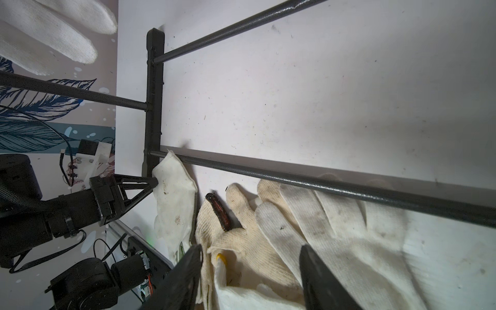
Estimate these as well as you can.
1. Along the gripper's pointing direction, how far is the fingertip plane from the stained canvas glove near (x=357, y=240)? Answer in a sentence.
The forward offset of the stained canvas glove near (x=357, y=240) from the gripper's fingertips along the approach axis is 2.1 inches.
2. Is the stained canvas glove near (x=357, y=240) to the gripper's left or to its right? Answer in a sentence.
Aligning the TCP with the stained canvas glove near (x=357, y=240) requires a shift to the right.
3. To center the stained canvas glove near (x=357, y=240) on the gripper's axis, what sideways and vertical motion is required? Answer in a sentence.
To line the gripper up with the stained canvas glove near (x=357, y=240) in its own frame, it should move 4.1 inches to the right and 2.3 inches down.
